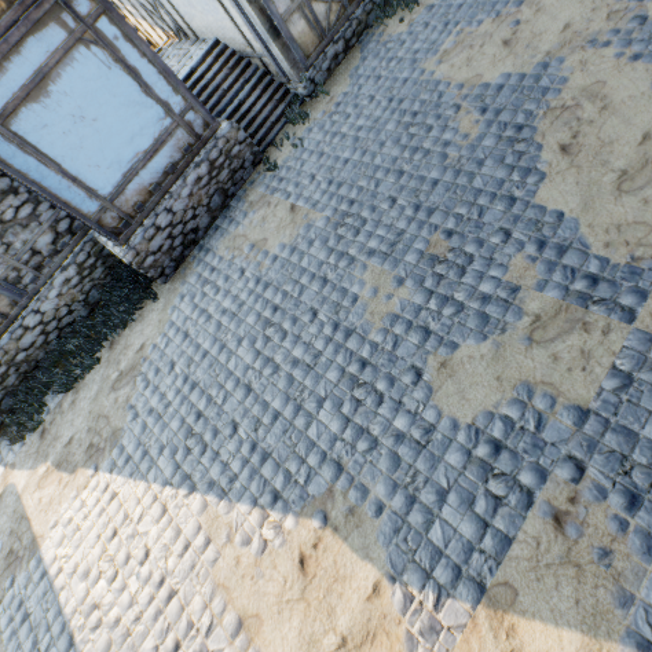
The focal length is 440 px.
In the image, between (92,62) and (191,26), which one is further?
(191,26)

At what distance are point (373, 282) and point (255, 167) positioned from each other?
448 centimetres

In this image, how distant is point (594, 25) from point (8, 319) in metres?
11.6

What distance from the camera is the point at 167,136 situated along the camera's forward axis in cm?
814

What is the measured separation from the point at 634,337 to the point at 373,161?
16.4 feet

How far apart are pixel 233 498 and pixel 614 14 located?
29.6ft

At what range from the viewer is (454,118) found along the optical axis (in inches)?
273

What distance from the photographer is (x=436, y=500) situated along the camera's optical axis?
469 cm

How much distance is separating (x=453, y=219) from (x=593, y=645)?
16.1 ft

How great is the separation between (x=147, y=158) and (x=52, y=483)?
231 inches

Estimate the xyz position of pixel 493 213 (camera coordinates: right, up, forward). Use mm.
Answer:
(2319, 1556, 5796)

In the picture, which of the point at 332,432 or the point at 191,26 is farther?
the point at 191,26

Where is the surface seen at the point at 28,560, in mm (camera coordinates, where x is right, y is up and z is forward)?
(-4636, -3668, 7626)

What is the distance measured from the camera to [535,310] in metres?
4.95

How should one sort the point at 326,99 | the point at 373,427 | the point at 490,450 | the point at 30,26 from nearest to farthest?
the point at 490,450
the point at 373,427
the point at 30,26
the point at 326,99

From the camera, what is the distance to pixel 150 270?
8723mm

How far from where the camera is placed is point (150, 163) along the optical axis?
8186 millimetres

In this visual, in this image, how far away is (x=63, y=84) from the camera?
6.94 metres

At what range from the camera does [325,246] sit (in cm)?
721

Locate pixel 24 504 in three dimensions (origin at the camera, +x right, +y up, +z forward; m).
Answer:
(-5.15, -3.04, 8.31)

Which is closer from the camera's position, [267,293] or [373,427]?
[373,427]

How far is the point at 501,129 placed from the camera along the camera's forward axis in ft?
20.8

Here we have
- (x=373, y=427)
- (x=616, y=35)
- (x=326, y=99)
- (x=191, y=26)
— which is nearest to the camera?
(x=373, y=427)
